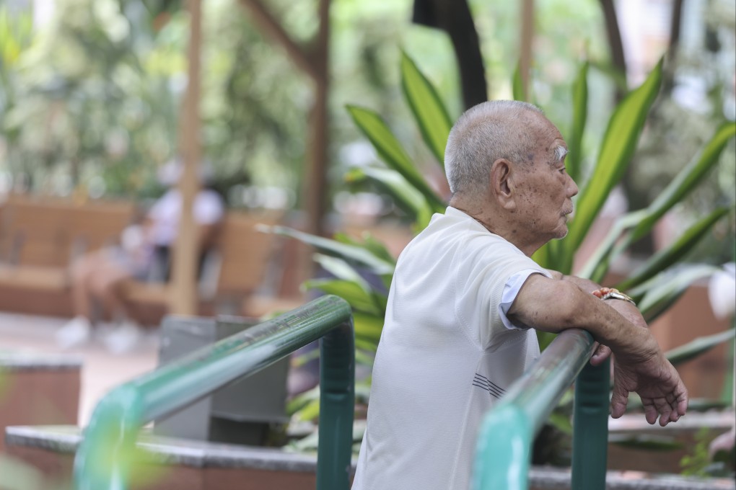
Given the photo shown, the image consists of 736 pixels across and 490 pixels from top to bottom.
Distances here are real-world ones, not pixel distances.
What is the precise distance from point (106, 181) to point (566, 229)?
2282 cm

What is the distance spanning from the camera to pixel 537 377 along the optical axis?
86.7 inches

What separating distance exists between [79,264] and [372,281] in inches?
397

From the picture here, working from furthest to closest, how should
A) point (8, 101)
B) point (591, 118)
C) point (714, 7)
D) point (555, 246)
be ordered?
point (591, 118), point (8, 101), point (714, 7), point (555, 246)

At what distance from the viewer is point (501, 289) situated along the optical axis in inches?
109

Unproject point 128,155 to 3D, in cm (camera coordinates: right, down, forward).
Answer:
(-280, -105, 2600)

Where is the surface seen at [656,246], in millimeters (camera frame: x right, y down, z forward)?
(2207, 14, 17079)

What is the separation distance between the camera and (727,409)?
797cm

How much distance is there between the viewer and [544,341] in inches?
212

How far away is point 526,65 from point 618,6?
8.94 metres

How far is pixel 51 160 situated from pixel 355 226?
7.99m

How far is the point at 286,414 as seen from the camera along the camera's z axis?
5.99m

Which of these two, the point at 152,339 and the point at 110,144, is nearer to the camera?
the point at 152,339

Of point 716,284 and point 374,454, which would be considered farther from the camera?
point 716,284

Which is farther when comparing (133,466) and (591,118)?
(591,118)

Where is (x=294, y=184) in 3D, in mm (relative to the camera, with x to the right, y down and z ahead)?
(-907, -746, 27636)

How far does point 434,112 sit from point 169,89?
21.3m

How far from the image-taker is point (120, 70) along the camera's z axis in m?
26.9

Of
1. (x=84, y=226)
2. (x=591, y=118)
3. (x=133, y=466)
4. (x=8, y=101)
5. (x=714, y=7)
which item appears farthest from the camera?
(x=591, y=118)

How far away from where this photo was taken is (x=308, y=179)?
18.0m

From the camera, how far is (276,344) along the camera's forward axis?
8.77 feet

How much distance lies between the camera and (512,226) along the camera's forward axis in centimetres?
318

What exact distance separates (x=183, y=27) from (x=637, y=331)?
27396 mm
